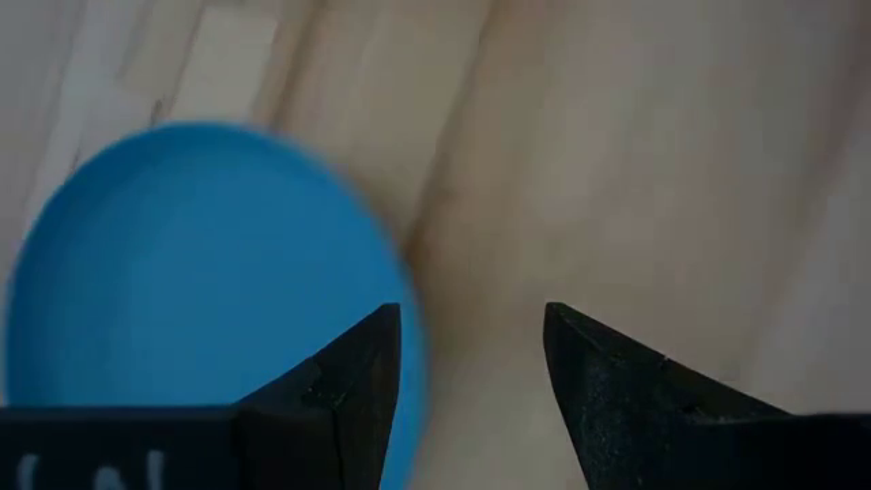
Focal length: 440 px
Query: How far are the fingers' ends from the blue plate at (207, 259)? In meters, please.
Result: 0.151
